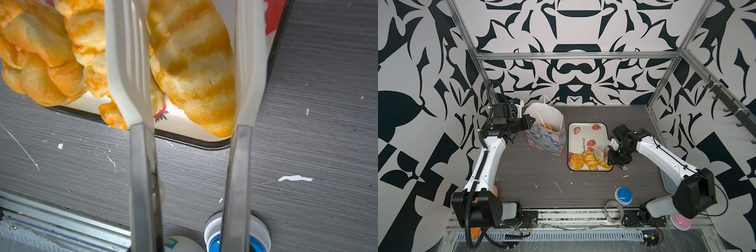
Would the gripper still be short of the golden toy croissant @ (x=191, y=61) after advancing 16 centimetres in the direction it points?
No.
Relative to the gripper's current aim, how far over and up or down is the golden toy croissant @ (x=191, y=61)?
0.1 centimetres right and 7.7 centimetres up.
